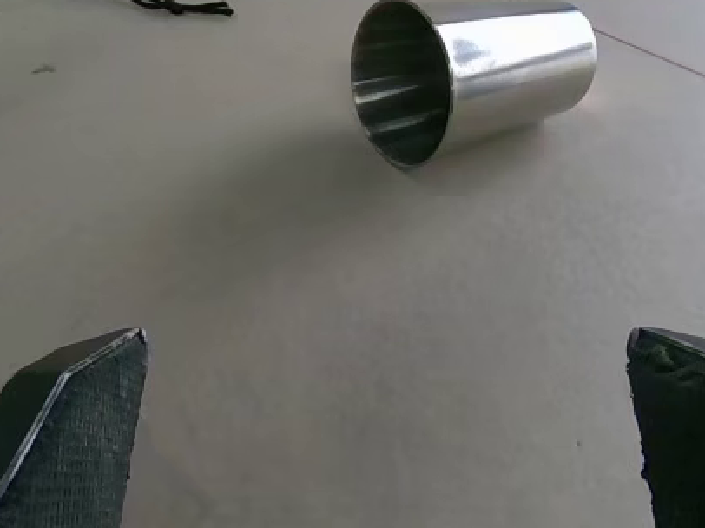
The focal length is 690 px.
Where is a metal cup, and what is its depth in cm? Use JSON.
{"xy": [450, 75], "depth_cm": 22.3}
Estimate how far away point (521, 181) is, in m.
0.246
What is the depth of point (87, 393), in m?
0.079
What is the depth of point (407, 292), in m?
0.207
